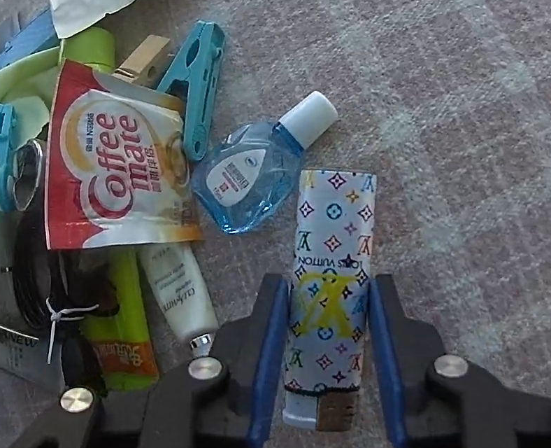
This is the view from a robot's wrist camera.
- At which pixel can you see a white patterned lighter, and how far away, in cm? It may not be in the frame, in which case answer "absent".
- <333, 267>, 11.7 cm
- Find the depth of the point at <375, 72>.
- 14.5 cm
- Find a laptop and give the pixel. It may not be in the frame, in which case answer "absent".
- absent
